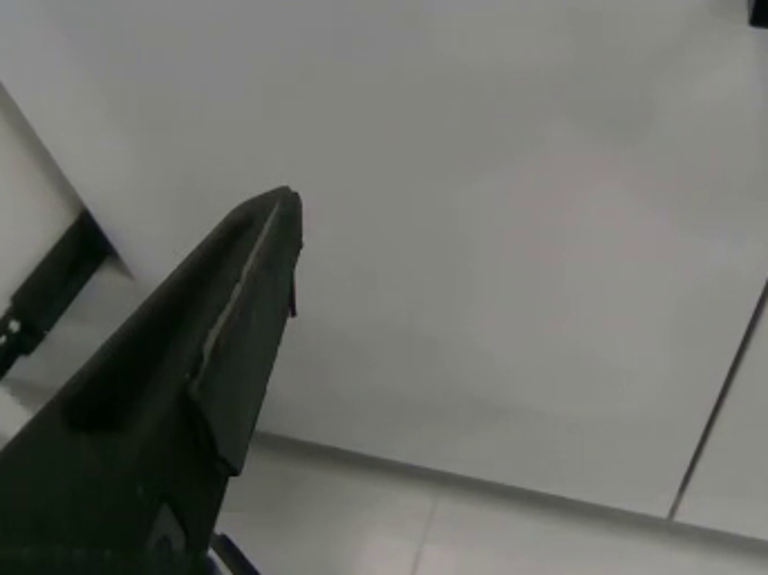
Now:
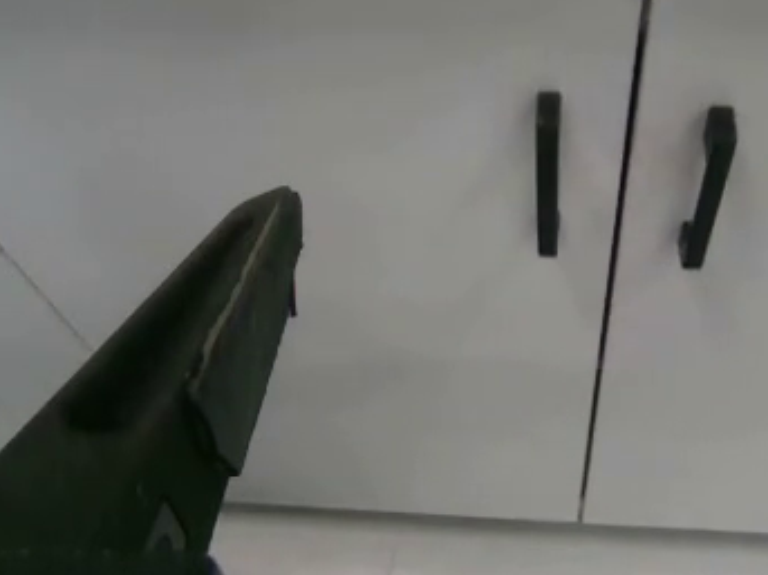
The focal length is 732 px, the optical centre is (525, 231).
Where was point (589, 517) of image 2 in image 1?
[683, 517]
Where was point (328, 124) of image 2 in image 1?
out of view
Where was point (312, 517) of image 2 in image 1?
[336, 461]
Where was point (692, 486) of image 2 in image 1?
out of view
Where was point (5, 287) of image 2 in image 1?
out of view
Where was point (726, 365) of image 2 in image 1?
out of view
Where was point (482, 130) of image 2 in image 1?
out of view
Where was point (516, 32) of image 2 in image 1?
out of view
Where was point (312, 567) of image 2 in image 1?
[328, 521]
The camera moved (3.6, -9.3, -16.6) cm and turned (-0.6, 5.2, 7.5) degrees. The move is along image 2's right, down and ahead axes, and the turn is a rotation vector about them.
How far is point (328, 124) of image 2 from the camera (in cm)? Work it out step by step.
In image 1: out of view, so can't triangulate
Depth ~ 36.7 cm
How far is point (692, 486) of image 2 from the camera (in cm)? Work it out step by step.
In image 1: out of view, so can't triangulate
Depth ~ 67.5 cm
